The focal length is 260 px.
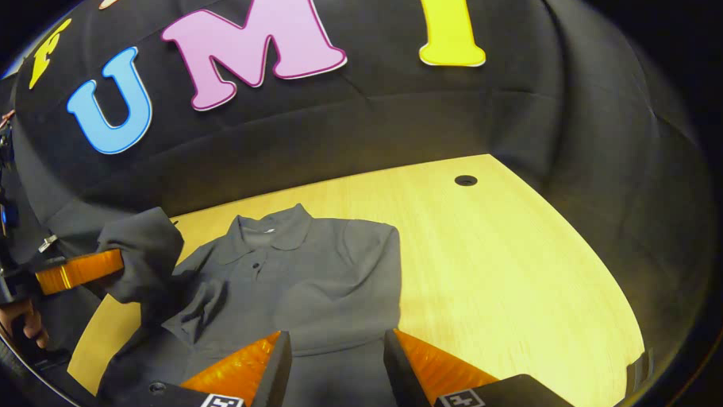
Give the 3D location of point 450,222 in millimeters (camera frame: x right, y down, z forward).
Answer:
(161, 35, 441)

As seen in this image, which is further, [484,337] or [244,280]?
[244,280]

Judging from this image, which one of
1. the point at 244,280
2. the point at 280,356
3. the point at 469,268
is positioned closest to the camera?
the point at 280,356

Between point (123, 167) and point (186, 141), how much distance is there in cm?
26.0

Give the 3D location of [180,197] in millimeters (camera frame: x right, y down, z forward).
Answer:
(-556, -35, 649)

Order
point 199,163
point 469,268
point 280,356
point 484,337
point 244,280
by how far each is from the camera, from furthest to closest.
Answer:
point 199,163
point 244,280
point 469,268
point 484,337
point 280,356

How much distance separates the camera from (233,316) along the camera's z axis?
0.317 meters

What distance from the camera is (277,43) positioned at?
402mm

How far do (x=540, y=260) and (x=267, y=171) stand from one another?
64.6 cm

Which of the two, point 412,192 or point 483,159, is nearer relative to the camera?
point 412,192

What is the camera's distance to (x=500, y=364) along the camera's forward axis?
192 mm

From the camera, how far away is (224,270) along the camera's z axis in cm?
43.9

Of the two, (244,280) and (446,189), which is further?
(446,189)

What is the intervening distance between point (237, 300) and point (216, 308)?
4.1cm

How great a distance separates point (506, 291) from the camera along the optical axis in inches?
10.99

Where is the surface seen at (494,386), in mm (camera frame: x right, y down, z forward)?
(53, 73, 60)

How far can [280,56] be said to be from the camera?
1.396 feet

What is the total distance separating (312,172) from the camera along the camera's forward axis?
665mm

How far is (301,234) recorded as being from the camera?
1.620 feet

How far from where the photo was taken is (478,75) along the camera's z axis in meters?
0.495

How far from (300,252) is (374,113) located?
38.3 centimetres

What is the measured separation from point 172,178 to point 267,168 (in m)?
0.302

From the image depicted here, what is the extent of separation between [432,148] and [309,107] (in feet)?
1.087
